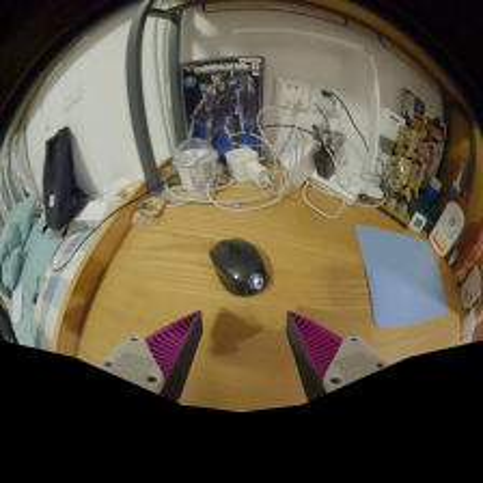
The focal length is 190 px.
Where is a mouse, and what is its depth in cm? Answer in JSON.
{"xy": [238, 266], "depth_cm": 23.7}
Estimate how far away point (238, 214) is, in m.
0.350
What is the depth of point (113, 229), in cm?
29.1
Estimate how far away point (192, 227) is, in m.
0.331
